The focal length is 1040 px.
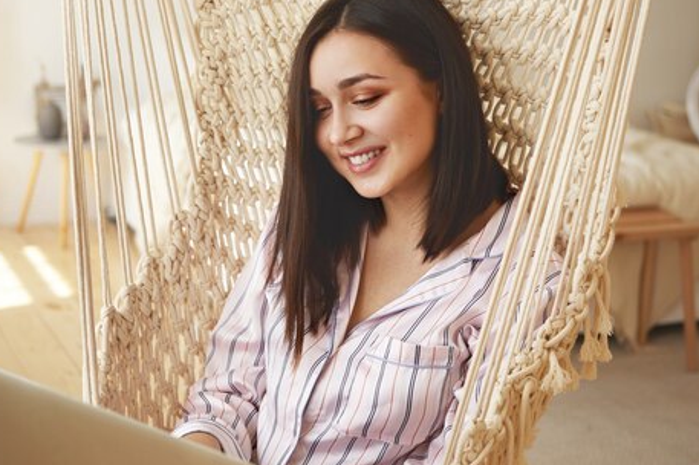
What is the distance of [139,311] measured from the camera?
1424 mm

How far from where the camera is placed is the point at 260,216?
5.26ft

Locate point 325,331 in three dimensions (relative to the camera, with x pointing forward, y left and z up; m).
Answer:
(1.32, 0.03, -0.13)

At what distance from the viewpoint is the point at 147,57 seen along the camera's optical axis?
1526mm

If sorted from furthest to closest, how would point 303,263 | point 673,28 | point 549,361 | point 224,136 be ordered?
point 673,28 > point 224,136 > point 303,263 > point 549,361

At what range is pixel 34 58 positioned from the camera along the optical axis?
4.39 metres

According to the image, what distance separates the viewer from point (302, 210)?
1.35m

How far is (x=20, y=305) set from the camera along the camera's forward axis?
11.1 ft

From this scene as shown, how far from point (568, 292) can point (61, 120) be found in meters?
3.51

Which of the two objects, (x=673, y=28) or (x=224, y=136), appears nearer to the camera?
(x=224, y=136)

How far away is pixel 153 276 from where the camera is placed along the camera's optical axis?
1463 millimetres

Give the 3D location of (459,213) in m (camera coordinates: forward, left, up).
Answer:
(1.28, -0.13, 0.02)

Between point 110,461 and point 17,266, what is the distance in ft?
10.3

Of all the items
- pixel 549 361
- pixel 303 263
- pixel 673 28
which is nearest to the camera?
pixel 549 361

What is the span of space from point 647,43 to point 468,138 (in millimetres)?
4286

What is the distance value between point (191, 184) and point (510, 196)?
0.49 meters

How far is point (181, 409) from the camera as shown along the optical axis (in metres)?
1.46

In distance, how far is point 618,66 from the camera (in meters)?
1.12

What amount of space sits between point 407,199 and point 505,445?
0.36m

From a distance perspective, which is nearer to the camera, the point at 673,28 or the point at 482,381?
the point at 482,381

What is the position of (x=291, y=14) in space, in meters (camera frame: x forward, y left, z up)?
(1.56, 0.09, 0.33)

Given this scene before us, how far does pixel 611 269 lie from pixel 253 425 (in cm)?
198
